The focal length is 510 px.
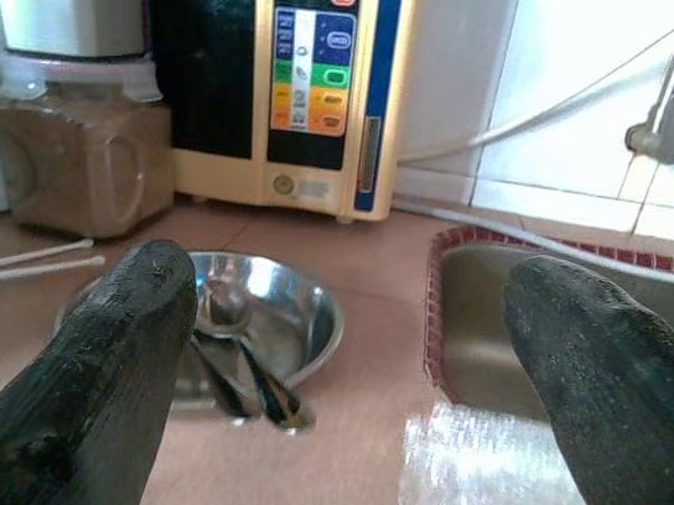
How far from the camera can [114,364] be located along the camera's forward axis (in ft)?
0.208

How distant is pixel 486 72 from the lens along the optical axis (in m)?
0.563

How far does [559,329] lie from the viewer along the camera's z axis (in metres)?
0.083

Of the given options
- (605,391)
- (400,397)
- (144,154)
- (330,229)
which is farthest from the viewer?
(330,229)

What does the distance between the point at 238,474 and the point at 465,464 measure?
104mm

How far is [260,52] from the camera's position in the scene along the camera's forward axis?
42.8 cm

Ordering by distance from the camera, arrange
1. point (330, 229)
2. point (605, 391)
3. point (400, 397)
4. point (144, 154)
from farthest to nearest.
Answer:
point (330, 229) > point (144, 154) > point (400, 397) > point (605, 391)

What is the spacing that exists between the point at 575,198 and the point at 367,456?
47.0cm

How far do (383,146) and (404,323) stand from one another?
0.169 m

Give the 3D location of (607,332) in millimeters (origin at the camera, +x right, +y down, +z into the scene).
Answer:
(39, 12, 73)

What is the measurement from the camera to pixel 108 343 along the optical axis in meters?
0.066

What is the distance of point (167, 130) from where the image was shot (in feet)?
1.464

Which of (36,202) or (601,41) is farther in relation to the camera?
(601,41)

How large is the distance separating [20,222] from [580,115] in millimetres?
576

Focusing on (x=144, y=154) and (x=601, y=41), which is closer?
(x=144, y=154)

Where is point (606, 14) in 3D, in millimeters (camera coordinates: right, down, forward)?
(278, -247, 520)

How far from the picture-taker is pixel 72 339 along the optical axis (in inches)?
2.58

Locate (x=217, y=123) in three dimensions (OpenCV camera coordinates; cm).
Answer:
(-11.1, -12.0, 45.9)

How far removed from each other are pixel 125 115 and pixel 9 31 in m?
0.104

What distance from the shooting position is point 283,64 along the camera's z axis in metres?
0.430

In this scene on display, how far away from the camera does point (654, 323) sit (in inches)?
2.81

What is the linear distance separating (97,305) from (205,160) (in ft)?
1.390

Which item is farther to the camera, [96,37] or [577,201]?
[577,201]
